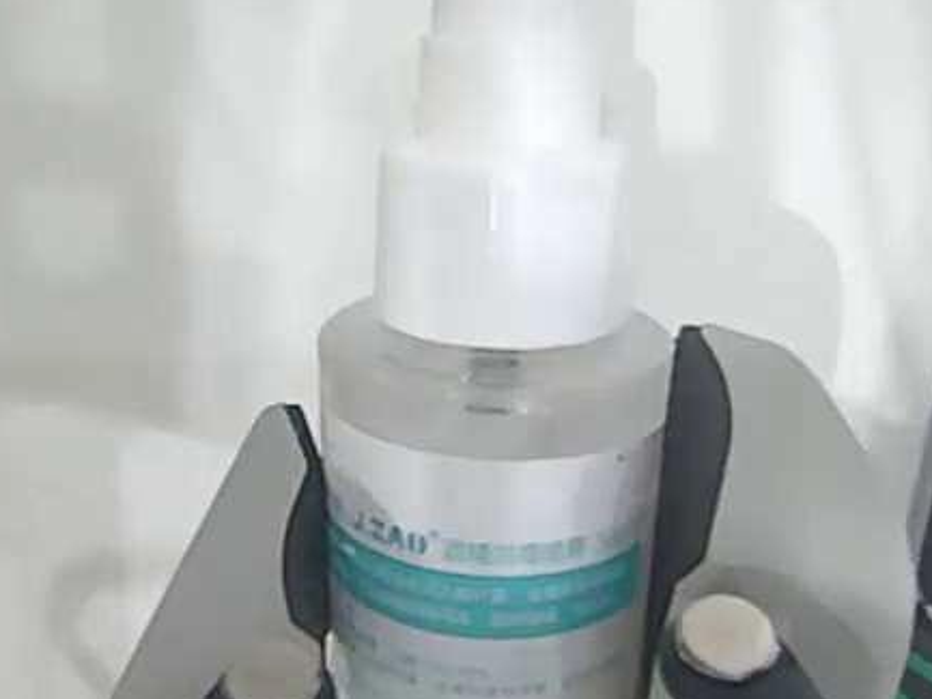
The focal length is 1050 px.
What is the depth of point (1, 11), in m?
0.17
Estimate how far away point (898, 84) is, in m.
0.14
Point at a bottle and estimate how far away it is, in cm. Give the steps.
Pixel: (489, 388)
Opposite edges: (323, 457), (657, 457)
Size in pixels = 657 - 323 = 334 px
Real size ≈ 3.2 cm
Distance from the camera = focal length * real size / size in pixels = 1050 * 3.2 / 334 = 10.1 cm
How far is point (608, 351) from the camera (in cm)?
10.1
